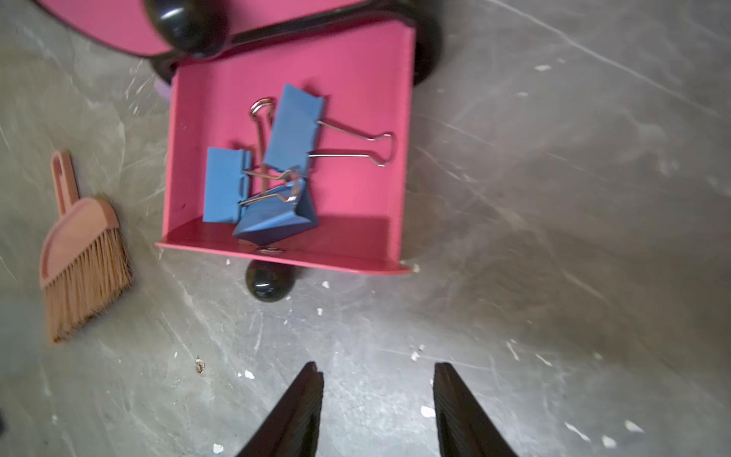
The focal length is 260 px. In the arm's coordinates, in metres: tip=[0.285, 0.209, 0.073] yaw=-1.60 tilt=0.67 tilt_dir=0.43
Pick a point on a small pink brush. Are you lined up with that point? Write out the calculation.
Small pink brush: pixel (79, 253)
Where the gripper would land if it went straight down: (411, 331)
Offset right in the picture ~ -0.333 m
Offset up in the picture ~ 0.047 m
Picture right, in the arm's axes = (cos(yaw), sin(yaw)) = (cos(-1.60), sin(-1.60)) = (-0.029, -1.000)
Picture up, in the arm's axes = (-sin(yaw), cos(yaw)) = (1.000, -0.029)
Move = offset right * picture right + offset up * picture up = -0.333 * (-0.029, -1.000) + 0.047 * (1.000, -0.029) = (0.057, 0.332) m
New position = tip + move = (0.285, 0.209) + (0.057, 0.332) = (0.342, 0.541) m
Length of the move = sqrt(0.057**2 + 0.332**2) = 0.337 m
Lined up (within 0.02 m)? 0.337 >= 0.02, so no
